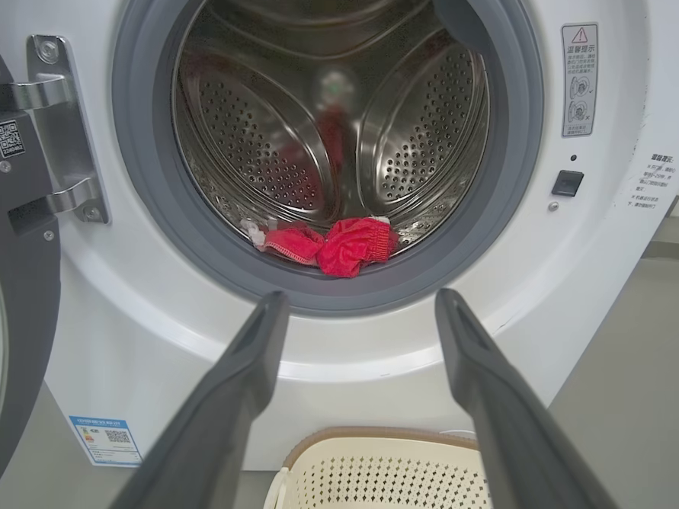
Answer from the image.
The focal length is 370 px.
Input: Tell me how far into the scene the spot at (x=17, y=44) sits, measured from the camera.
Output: 26.0 centimetres
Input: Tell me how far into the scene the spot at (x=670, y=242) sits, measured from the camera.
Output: 125.4 centimetres
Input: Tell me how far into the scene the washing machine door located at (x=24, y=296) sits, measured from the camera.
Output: 26.8 centimetres
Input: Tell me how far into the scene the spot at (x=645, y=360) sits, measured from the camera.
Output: 81.3 centimetres
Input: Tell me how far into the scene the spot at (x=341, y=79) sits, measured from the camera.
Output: 60.2 centimetres
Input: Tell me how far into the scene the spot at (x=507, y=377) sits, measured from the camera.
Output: 6.9 centimetres
